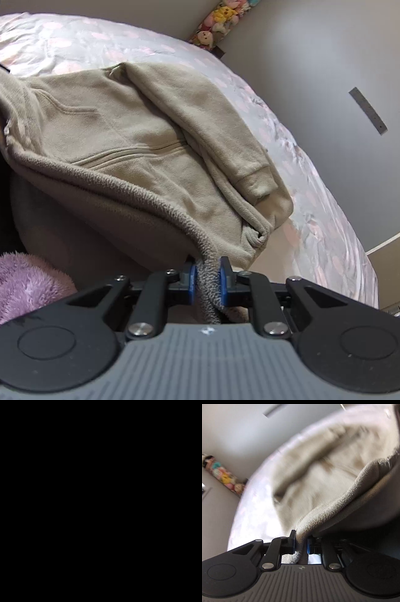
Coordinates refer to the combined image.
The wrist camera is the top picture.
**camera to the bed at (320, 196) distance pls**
About 0.885 m from the camera.

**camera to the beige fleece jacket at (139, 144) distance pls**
About 0.375 m from the camera.

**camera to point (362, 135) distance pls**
About 1.456 m from the camera.

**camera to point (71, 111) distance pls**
About 0.316 m from the camera.

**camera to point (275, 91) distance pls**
About 1.771 m from the camera.

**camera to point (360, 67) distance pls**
About 1.287 m from the camera.

